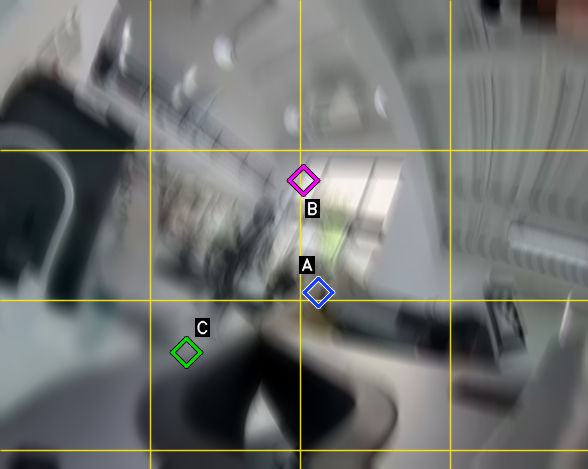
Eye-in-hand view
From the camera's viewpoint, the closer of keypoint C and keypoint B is keypoint C.
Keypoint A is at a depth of 0.18m.
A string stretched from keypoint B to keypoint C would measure 6.77m.
